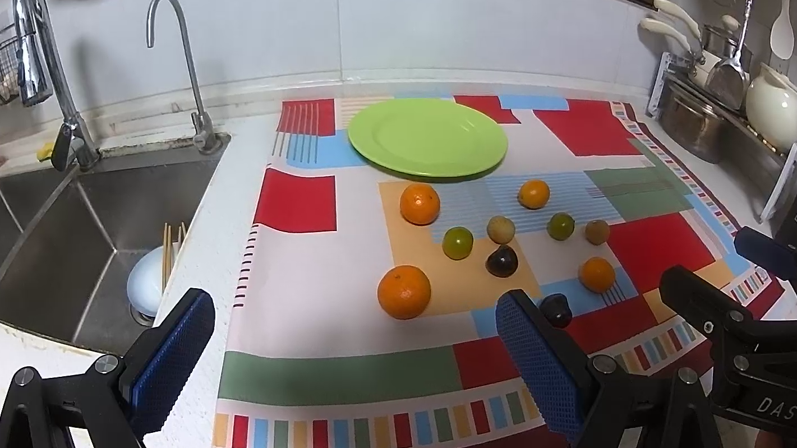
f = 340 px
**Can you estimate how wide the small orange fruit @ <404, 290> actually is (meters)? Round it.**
0.04 meters

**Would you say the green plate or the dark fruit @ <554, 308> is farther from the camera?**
The more distant is the green plate.

